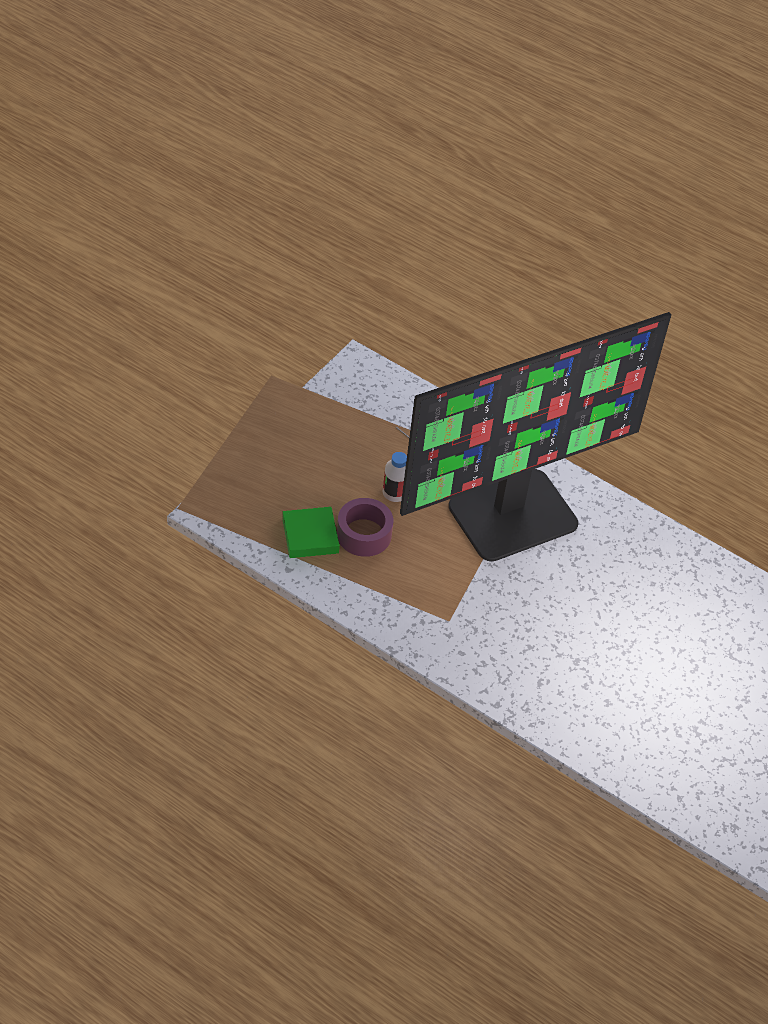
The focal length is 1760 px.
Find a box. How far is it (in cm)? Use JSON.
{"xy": [310, 532], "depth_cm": 336.2}
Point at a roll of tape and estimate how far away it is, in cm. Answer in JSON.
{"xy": [367, 513], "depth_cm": 340.9}
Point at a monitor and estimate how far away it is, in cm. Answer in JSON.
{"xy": [526, 435], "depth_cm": 325.7}
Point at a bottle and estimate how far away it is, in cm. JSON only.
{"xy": [394, 477], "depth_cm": 340.1}
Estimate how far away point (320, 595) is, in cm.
330.3
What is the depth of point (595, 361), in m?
3.183
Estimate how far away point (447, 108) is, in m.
5.703
